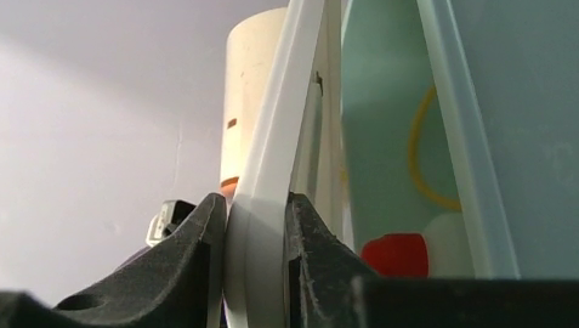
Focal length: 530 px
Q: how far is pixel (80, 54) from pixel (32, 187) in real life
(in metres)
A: 0.20 metres.
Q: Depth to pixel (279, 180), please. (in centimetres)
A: 14 centimetres.
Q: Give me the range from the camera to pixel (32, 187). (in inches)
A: 29 inches.
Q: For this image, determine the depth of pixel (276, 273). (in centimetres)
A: 13 centimetres.
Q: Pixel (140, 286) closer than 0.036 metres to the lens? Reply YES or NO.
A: NO.
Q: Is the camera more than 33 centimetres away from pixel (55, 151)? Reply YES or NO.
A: YES.
